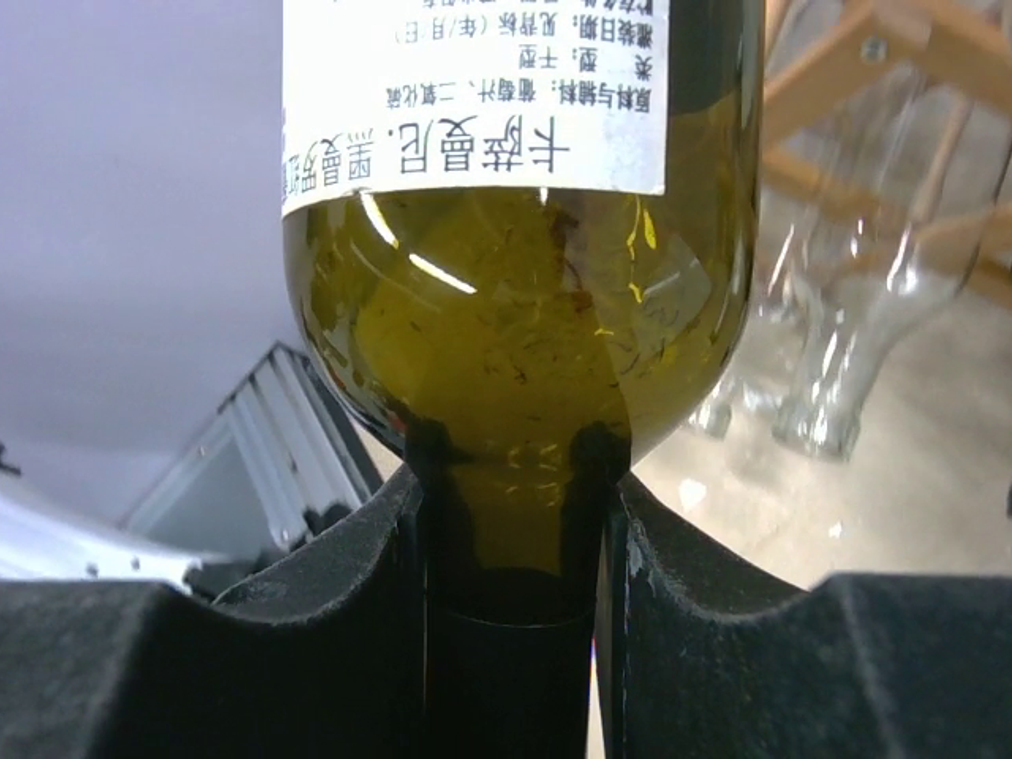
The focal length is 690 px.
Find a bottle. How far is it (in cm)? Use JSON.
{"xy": [522, 228], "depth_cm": 7.9}
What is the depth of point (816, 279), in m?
0.271
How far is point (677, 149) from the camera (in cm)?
8.4
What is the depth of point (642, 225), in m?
0.083
